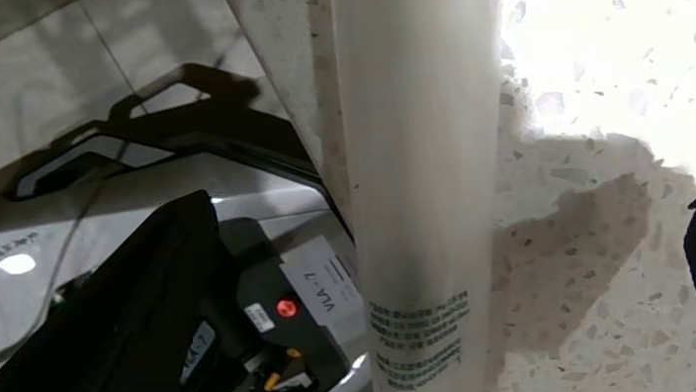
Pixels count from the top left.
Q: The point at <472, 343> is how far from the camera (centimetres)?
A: 13.4cm.
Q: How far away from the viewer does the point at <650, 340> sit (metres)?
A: 0.148m.
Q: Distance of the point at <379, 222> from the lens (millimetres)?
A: 122mm.
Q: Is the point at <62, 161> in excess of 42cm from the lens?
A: Yes.
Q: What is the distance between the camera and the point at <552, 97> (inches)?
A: 5.2in.
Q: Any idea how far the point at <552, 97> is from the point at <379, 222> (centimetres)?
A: 4.5cm.
